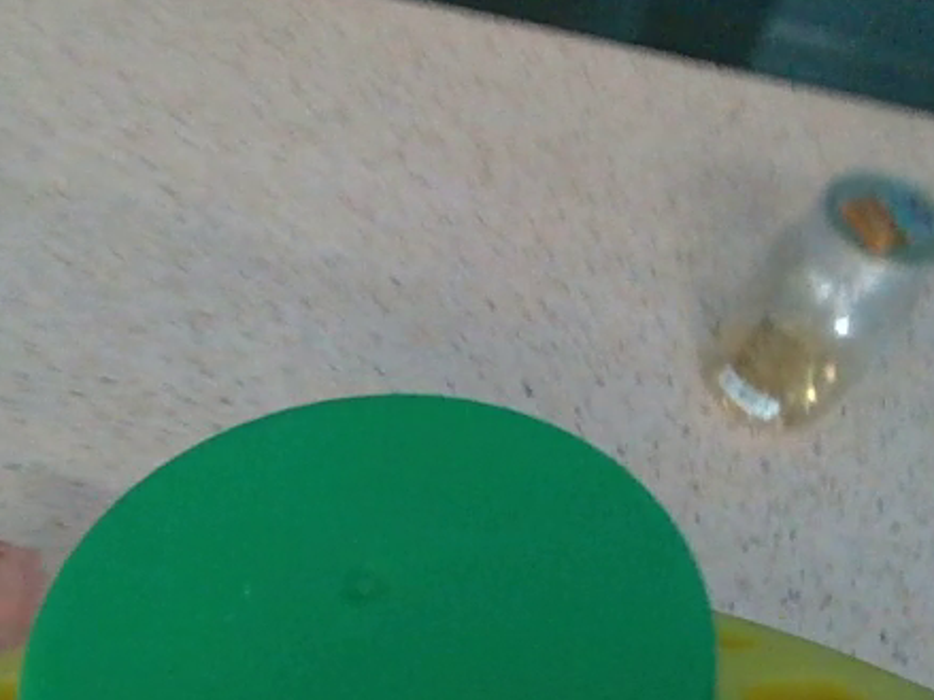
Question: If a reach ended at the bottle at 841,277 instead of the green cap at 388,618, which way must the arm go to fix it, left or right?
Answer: left

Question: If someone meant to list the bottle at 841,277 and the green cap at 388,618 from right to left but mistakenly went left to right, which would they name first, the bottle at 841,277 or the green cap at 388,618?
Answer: the green cap

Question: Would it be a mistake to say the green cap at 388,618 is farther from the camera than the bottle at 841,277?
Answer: yes

